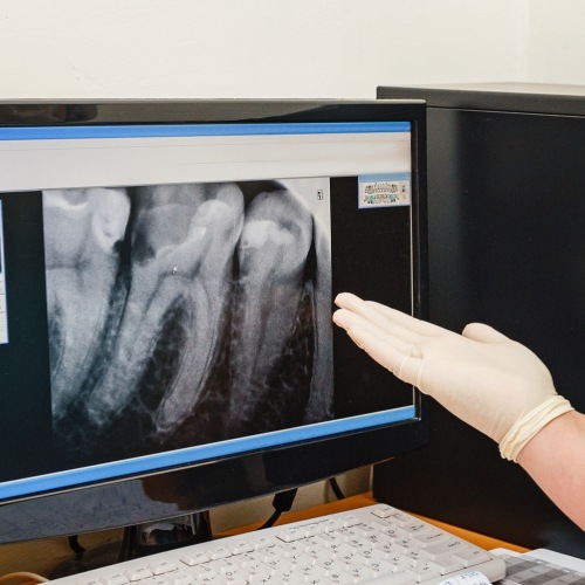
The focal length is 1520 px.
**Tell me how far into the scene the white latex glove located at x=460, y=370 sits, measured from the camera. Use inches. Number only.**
44.7

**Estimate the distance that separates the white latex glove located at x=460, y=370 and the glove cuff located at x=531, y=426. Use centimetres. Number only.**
6.7

